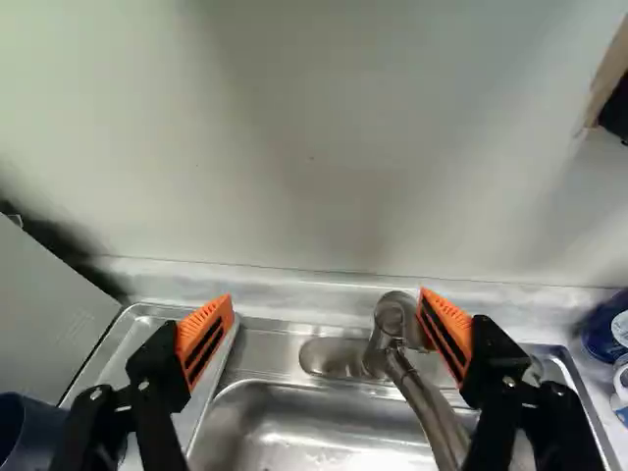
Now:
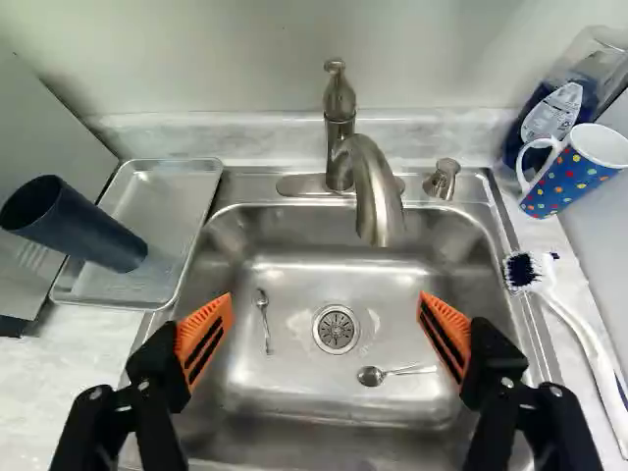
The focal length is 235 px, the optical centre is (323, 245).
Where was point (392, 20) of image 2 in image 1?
[460, 216]
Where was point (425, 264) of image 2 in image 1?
hidden
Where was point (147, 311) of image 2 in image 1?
out of view
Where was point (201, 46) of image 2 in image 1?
[234, 219]
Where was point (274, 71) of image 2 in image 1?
[313, 243]
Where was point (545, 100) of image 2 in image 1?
out of view
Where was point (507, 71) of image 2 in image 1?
[592, 260]
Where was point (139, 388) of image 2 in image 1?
on the gripper
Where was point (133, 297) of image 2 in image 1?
out of view
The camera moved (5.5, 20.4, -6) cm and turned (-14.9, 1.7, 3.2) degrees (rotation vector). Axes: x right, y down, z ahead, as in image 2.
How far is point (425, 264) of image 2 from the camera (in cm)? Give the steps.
In image 1: hidden, so can't triangulate
Estimated depth ~ 58.1 cm
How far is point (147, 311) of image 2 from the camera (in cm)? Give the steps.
In image 1: out of view, so can't triangulate
Estimated depth ~ 37.7 cm
